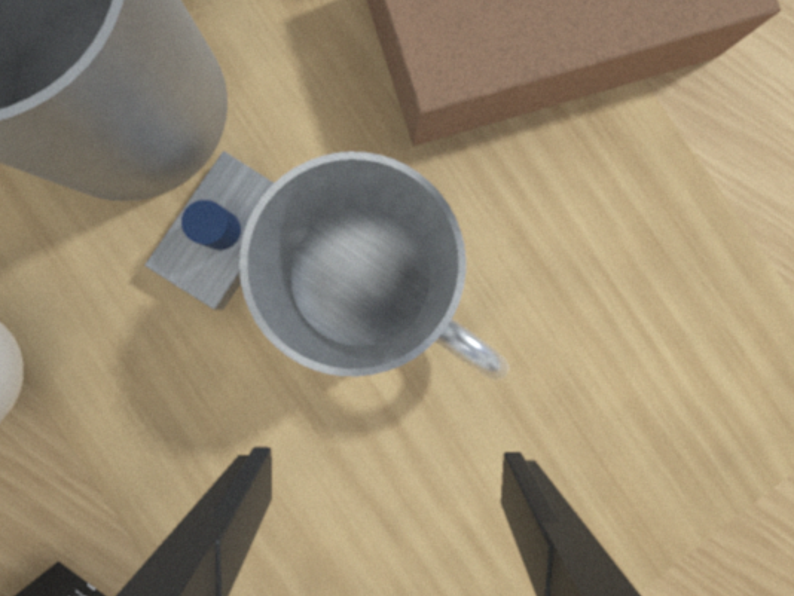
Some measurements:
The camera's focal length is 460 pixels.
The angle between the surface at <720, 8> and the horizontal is 0 deg.
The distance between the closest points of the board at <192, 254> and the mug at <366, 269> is 0.010 metres.
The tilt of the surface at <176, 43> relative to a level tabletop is 89 deg.
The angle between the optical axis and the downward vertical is 3 deg.
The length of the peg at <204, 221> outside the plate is 0.019 metres.
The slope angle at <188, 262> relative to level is 0 deg.
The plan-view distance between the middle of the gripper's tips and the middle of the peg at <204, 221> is 0.106 metres.
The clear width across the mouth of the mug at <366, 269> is 0.070 metres.
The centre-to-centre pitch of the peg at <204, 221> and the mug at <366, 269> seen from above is 0.066 metres.
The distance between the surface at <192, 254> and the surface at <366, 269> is 0.078 metres.
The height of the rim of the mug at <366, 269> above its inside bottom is 0.065 metres.
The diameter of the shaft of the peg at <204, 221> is 0.018 metres.
